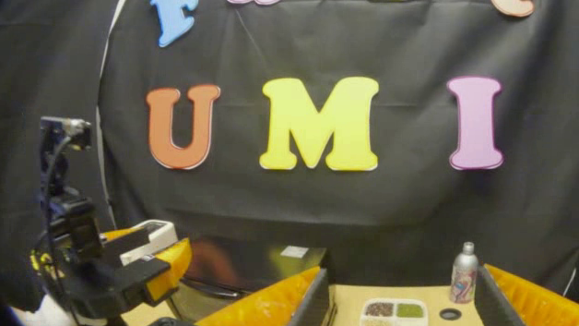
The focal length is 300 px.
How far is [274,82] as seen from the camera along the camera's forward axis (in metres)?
0.90

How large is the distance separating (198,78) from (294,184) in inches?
20.75

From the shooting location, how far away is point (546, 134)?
24.62 inches

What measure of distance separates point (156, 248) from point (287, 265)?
1.476ft

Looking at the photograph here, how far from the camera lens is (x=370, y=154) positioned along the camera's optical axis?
81.5 cm

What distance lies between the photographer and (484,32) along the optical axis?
69.1 centimetres

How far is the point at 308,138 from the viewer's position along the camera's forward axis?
2.856ft

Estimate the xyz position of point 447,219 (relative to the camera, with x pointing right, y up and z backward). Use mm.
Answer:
(445, -191, -746)

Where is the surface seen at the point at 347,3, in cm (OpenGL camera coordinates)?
(14.3, 59.3, -82.9)

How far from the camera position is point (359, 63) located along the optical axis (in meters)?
0.82

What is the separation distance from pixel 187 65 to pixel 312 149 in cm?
58.0

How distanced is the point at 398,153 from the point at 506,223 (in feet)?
1.38

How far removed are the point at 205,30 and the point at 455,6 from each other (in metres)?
0.87

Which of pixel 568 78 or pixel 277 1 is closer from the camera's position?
pixel 568 78

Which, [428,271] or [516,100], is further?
[428,271]

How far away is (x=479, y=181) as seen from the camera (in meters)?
0.71

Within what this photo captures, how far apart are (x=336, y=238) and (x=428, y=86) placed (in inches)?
23.00

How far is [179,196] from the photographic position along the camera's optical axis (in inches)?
39.17

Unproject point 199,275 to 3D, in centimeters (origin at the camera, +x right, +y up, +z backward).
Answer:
(-19.8, -24.3, -53.2)

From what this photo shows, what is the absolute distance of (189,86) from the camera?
3.184 feet

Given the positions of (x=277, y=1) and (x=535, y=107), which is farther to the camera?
(x=277, y=1)
